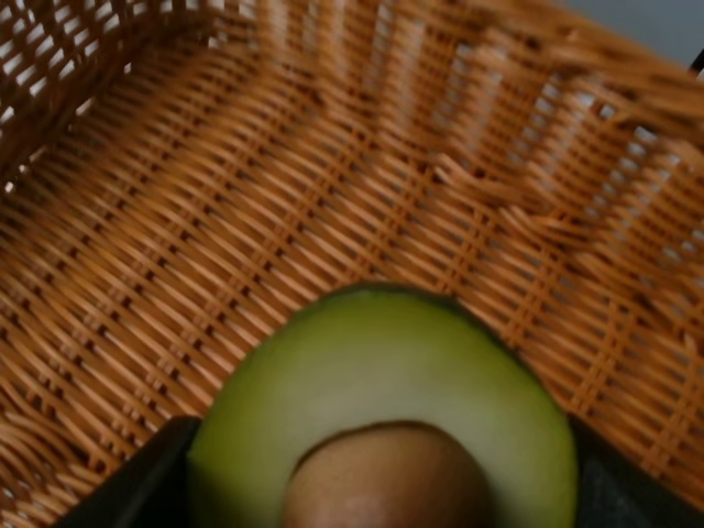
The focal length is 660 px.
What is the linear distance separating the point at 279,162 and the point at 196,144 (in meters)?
0.030

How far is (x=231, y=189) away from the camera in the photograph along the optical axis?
222 millimetres

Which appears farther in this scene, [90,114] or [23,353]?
[90,114]

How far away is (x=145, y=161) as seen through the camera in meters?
0.227

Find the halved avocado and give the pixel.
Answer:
(380, 411)

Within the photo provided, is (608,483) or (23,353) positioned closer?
(608,483)

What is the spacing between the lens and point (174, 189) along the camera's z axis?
0.223 meters

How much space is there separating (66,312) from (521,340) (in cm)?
14.1

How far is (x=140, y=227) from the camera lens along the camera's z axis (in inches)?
8.63

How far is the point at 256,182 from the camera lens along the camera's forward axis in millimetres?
221

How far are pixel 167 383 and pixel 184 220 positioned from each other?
5.3cm

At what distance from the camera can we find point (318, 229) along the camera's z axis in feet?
0.705

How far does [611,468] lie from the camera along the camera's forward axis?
0.104 metres

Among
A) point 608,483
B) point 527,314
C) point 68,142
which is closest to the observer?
point 608,483

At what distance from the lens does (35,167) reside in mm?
226

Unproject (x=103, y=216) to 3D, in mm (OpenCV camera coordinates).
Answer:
(-81, -17, 221)

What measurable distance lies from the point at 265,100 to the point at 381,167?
48mm

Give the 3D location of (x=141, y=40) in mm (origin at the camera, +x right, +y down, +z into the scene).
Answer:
(-73, -80, 235)
